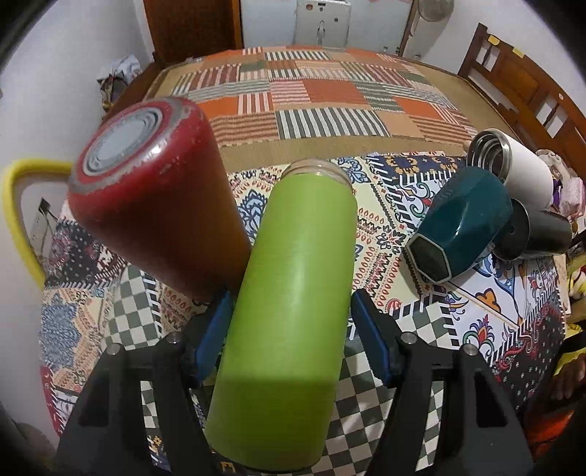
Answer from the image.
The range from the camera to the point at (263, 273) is 4.1 in.
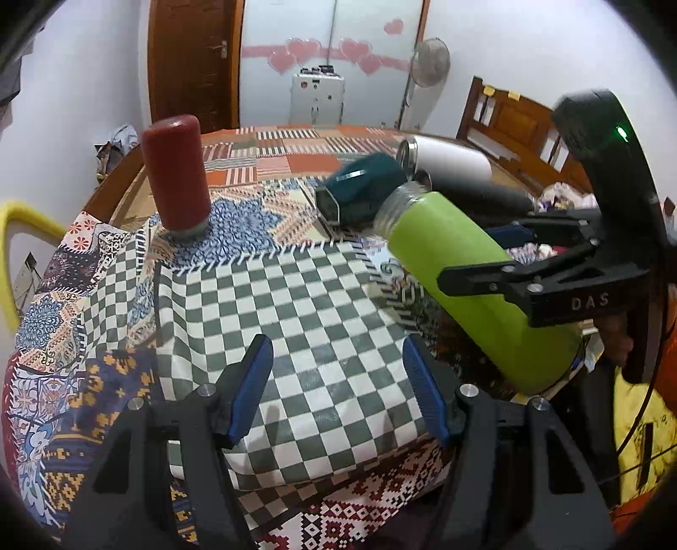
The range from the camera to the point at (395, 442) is 5.3 in.
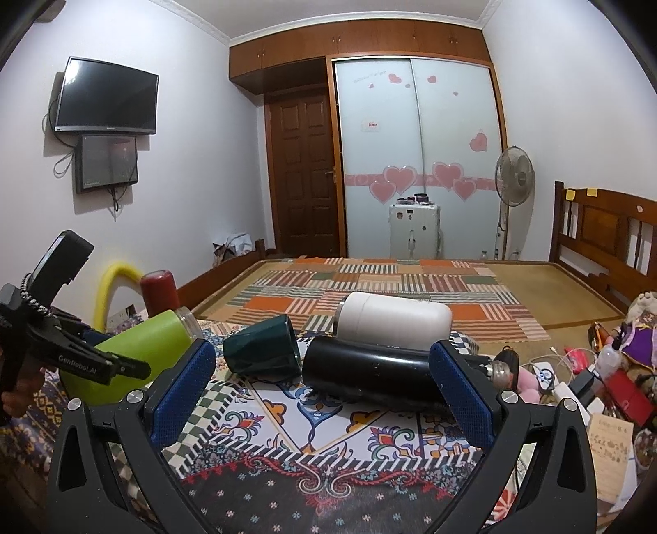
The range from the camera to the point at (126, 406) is 2.2 in.
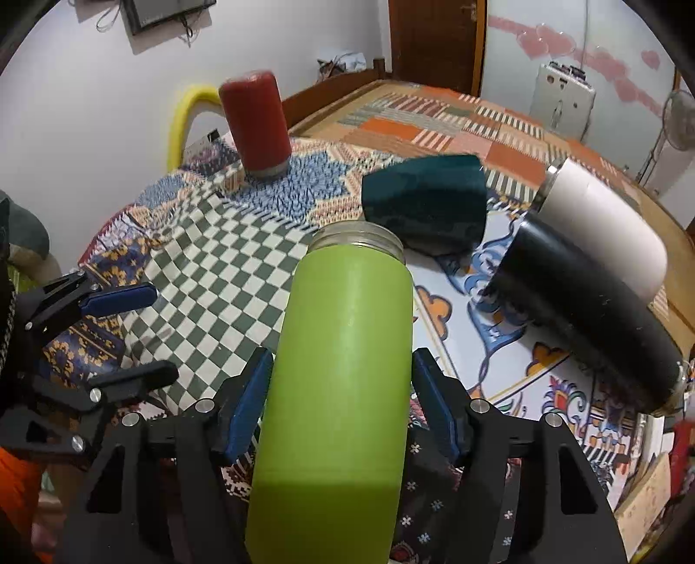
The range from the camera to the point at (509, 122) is 28.3 in.
